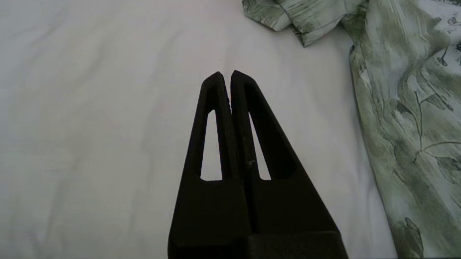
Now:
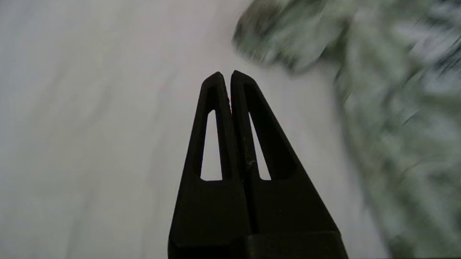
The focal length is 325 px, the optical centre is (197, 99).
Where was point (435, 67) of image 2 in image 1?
[459, 46]
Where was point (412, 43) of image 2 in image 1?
[437, 19]
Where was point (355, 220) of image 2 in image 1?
[361, 200]
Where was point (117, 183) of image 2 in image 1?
[110, 146]
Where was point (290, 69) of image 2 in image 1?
[303, 36]
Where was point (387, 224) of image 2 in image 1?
[393, 207]
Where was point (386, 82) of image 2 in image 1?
[406, 58]
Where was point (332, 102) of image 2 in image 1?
[345, 76]
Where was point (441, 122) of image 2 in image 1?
[459, 104]
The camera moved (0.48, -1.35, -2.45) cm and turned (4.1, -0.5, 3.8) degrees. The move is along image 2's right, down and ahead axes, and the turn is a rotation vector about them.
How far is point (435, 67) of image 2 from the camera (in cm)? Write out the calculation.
Match in image 1: (459, 46)
Lens distortion: small
Corrected for the turn = (459, 46) rotated by (-4.1, 0.5, -3.8) degrees = (457, 52)
Parallax in x = 457 - 435 = 22 px
Pixels from centre = 457 - 197 = 260 px
Depth = (focal length * move right - pixels from centre * move ahead) / parallax = (325 * 0.48 - 260 * (-2.45)) / 22 = (156 - (-637)) / 22 = 793 / 22 = 36.0 cm
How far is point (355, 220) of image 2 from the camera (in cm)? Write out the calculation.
Match in image 1: (361, 200)
Lens distortion: small
Corrected for the turn = (361, 200) rotated by (-4.1, 0.5, -3.8) degrees = (376, 215)
Parallax in x = 376 - 355 = 21 px
Pixels from centre = 376 - 197 = 179 px
Depth = (focal length * move right - pixels from centre * move ahead) / parallax = (325 * 0.48 - 179 * (-2.45)) / 21 = (156 - (-438.55)) / 21 = 594.55 / 21 = 28.3 cm
